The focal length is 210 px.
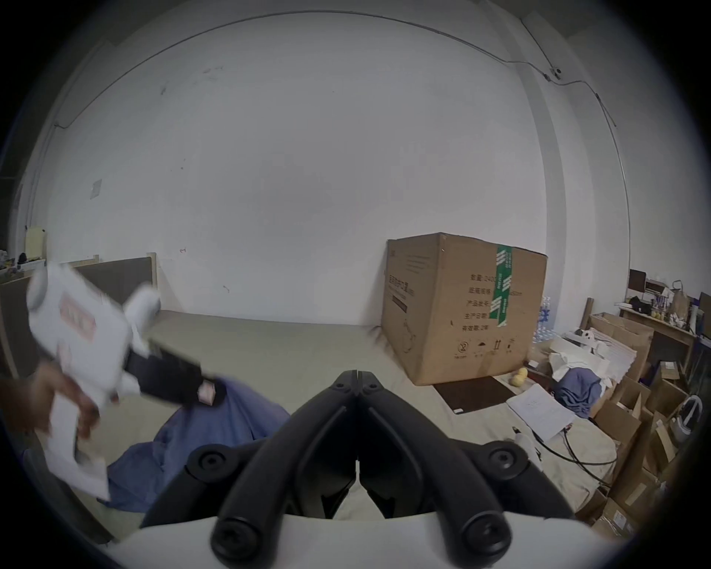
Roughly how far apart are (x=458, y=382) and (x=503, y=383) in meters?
0.19

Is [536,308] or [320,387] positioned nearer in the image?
[320,387]

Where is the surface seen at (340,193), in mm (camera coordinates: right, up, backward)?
(-82, 501, -1082)

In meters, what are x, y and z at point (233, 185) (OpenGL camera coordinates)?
(-0.698, 0.573, -0.999)

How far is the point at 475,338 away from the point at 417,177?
3.107ft

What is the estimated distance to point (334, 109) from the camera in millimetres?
981

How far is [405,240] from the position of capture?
0.87 metres

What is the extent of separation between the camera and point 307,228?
3.594 ft

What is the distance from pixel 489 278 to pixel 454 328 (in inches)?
7.81

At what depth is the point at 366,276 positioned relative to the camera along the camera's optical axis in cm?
117.8

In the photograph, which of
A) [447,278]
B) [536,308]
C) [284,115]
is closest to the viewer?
[447,278]

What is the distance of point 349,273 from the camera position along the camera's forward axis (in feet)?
3.82

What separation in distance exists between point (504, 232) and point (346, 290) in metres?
1.18

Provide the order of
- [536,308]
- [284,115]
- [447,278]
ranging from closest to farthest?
[447,278] < [536,308] < [284,115]

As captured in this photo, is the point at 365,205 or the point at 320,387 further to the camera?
the point at 365,205

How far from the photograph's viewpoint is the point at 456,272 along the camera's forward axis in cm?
57.5

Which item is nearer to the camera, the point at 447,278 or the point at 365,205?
the point at 447,278

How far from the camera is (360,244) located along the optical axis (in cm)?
114.4

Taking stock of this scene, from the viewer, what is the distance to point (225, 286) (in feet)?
3.56

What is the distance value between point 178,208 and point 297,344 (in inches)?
44.93

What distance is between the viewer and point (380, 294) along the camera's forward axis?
1.20 metres

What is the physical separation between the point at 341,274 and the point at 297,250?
10.76 inches

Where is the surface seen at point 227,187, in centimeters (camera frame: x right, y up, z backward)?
(-73.7, 56.4, -99.6)
